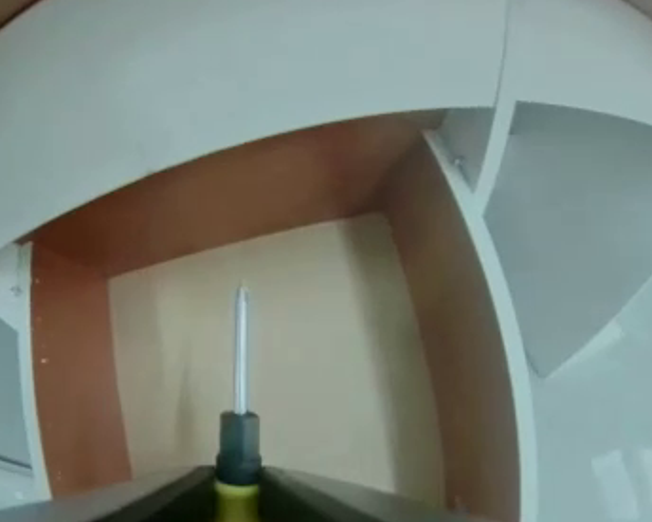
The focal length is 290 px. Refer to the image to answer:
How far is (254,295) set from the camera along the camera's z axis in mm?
230

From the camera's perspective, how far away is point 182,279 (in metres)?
0.231

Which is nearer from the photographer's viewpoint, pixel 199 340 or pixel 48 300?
pixel 48 300

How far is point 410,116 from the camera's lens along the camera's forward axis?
0.558 ft

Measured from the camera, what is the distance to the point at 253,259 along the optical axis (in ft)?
0.791

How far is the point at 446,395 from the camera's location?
0.610 feet

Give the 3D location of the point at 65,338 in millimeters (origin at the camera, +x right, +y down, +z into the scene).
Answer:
(-189, 49, 148)

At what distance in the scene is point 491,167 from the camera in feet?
0.503

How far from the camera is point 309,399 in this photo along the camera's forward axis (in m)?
0.203

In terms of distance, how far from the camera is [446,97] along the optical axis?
0.124m

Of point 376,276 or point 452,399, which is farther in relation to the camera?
point 376,276

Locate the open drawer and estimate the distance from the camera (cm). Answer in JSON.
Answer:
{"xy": [72, 399], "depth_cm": 13.5}

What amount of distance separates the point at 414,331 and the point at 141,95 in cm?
22.4

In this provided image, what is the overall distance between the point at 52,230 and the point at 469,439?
0.314m

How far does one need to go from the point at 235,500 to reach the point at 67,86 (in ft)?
0.524

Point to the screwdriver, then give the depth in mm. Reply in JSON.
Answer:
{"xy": [239, 511], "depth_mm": 80}

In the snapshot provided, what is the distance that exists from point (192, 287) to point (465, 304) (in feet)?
0.672

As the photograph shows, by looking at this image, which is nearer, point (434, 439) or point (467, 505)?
point (467, 505)

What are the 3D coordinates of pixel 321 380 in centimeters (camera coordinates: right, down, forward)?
(-0.1, 9.1, 20.9)
